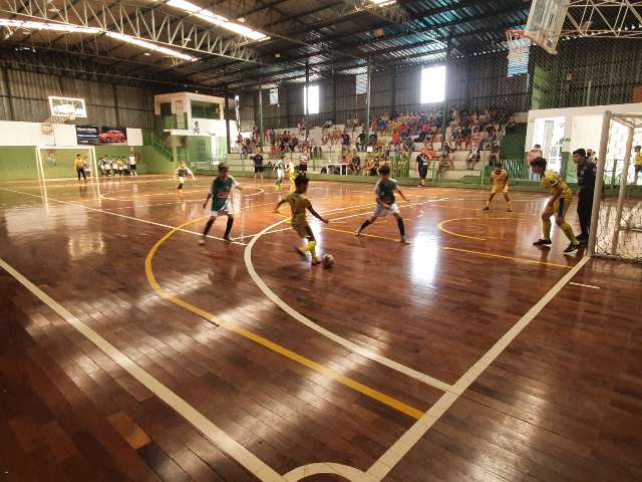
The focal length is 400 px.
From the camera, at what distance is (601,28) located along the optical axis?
20.9 meters

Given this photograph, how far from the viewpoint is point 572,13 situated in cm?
1916

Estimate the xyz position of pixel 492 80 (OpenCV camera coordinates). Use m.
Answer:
(11.29, -10.56, 26.39)

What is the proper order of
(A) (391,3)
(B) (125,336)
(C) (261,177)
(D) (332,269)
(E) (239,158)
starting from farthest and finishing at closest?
(E) (239,158) > (C) (261,177) > (A) (391,3) > (D) (332,269) > (B) (125,336)

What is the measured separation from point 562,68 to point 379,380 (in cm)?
2658

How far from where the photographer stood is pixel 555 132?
22.4m

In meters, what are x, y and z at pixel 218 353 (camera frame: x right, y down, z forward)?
(-1.03, 1.13, 3.99)

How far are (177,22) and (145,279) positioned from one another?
21.8m

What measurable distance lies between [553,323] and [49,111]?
37.5 m

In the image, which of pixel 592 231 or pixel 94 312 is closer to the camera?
pixel 94 312

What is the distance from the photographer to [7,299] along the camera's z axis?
5445 millimetres

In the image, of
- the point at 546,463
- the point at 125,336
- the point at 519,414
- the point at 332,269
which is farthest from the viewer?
the point at 332,269

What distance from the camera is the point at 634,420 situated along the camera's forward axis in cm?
301

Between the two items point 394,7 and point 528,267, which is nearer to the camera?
point 528,267

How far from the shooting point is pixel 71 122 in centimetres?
3209

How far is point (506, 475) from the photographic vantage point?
250 centimetres

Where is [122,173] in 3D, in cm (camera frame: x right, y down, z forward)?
(-1754, -600, 3541)

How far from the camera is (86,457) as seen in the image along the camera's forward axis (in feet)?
8.74

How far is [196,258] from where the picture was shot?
24.7 feet

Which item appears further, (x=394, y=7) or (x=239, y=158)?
(x=239, y=158)

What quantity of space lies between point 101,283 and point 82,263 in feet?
4.69

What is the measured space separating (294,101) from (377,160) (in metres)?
15.7

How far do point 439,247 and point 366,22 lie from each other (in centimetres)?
1919
